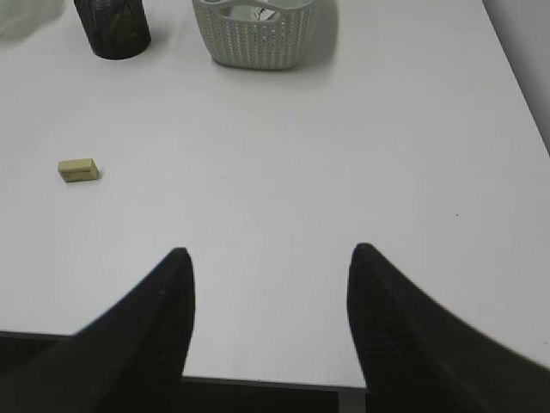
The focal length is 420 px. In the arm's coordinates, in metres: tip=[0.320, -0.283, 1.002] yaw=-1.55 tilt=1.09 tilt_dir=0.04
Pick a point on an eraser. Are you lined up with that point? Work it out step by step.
Eraser: pixel (78, 169)
Where the gripper would land if lowered vertically: below the picture
Offset right in the picture: about -0.188 m
Offset up in the picture: about 0.216 m
Picture right, in the arm's axes = (cos(yaw), sin(yaw)) = (cos(-1.55), sin(-1.55)) = (0.021, -1.000)
Picture up, in the arm's axes = (-sin(yaw), cos(yaw)) = (1.000, 0.021)
Move = offset right * picture right + offset up * picture up = -0.188 * (0.021, -1.000) + 0.216 * (1.000, 0.021) = (0.212, 0.193) m
Goal = tip + move = (0.320, -0.283) + (0.212, 0.193) = (0.532, -0.090) m
Length of the move = sqrt(0.212^2 + 0.193^2) = 0.287 m
Lined up (within 0.02 m)? 0.287 >= 0.02, so no
